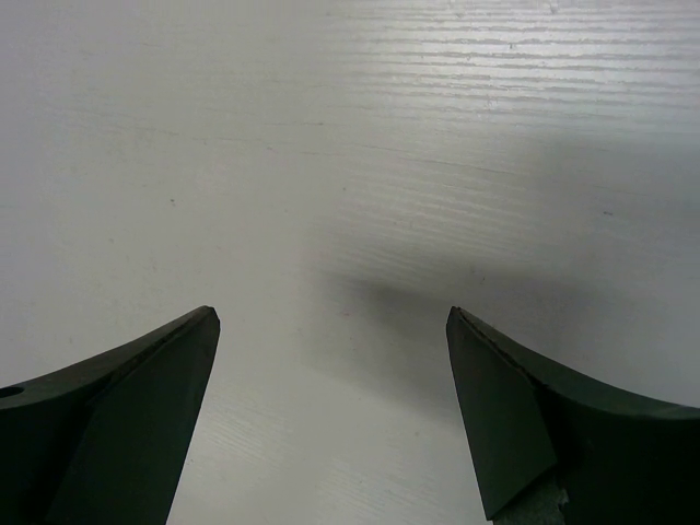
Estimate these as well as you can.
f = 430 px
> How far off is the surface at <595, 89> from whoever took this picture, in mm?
157 millimetres, roughly.
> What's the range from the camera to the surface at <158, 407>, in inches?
Maybe 4.1 inches.
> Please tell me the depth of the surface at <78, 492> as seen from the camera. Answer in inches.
Estimated at 2.9 inches.
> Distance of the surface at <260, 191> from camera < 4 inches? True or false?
false
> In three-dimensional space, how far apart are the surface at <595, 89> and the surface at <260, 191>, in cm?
They're about 16.0 centimetres apart.
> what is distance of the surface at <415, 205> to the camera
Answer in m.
Somewhere near 0.199 metres.
